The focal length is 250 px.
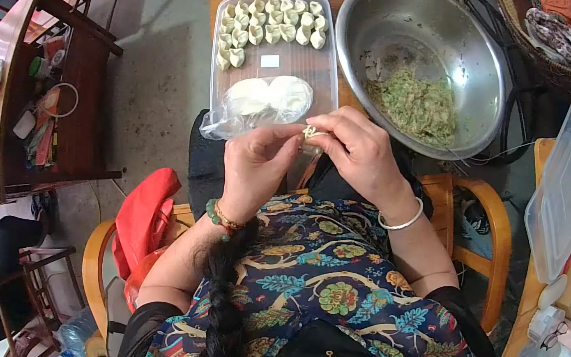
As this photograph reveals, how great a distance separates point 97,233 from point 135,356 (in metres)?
0.547

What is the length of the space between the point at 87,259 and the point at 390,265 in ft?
2.275

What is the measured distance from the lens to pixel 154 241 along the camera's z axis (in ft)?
2.030

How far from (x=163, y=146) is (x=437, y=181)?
3.566ft

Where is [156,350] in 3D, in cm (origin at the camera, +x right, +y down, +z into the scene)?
(-11.3, 14.8, 16.1)

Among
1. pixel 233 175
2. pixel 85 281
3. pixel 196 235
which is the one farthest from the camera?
pixel 85 281

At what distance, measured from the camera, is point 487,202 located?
0.496 meters

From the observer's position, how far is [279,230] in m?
0.355

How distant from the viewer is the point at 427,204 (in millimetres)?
601

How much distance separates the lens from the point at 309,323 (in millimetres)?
193

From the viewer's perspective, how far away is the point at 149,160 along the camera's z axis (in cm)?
105.8

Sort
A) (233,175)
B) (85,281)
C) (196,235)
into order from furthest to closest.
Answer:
(85,281)
(196,235)
(233,175)

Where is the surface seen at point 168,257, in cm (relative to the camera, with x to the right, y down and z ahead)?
(-16.5, 10.9, 31.5)

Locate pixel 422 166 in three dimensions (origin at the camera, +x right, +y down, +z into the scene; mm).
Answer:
(631, -65, 1052)

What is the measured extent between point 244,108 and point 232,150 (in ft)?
0.768

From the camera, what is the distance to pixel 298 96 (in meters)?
0.421

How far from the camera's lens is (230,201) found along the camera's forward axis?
277 mm

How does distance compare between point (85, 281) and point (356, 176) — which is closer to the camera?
point (356, 176)

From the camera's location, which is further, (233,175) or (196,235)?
(196,235)

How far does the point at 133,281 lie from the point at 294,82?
0.533 meters

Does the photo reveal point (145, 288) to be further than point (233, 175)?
Yes

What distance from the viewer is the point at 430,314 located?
0.196 m

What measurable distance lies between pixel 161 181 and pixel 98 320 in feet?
1.512
